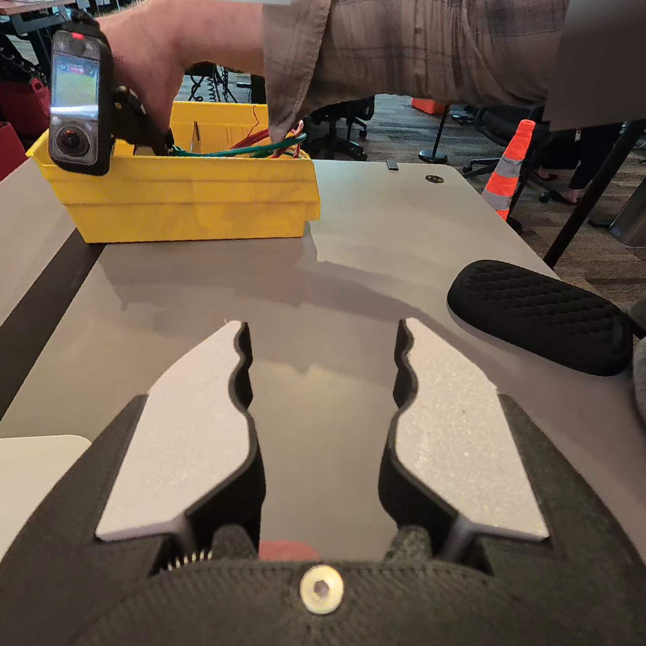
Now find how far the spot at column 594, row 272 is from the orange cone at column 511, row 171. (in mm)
1071 millimetres
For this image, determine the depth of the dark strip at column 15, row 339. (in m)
0.309 metres
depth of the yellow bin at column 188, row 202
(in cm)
40.9 centimetres
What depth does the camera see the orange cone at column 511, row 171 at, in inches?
50.6 inches
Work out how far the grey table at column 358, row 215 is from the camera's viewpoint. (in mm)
537 millimetres
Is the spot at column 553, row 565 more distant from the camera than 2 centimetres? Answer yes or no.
yes
